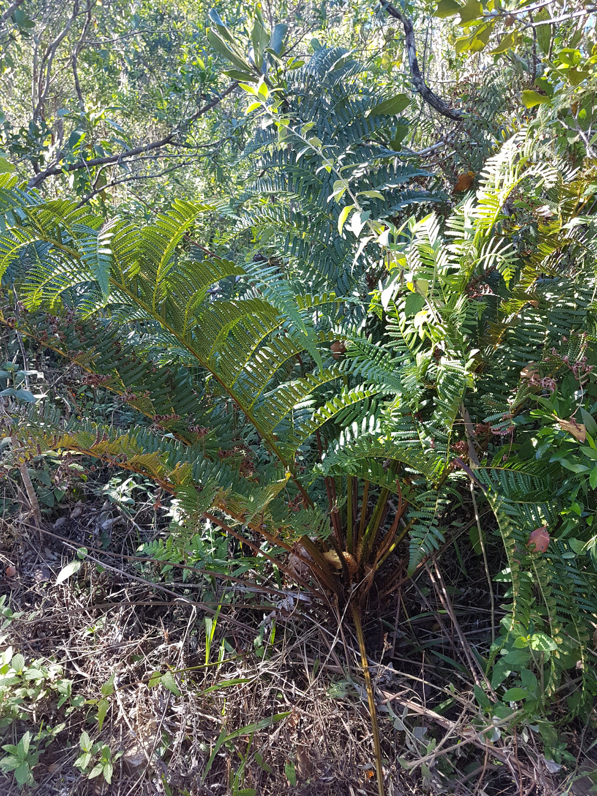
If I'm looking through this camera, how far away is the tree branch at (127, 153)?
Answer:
2.82 m
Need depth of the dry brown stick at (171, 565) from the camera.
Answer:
1.78 m
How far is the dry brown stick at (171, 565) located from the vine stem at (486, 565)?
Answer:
0.72 m
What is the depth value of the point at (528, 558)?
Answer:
1.36 m
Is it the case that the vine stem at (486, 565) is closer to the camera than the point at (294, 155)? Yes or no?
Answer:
yes
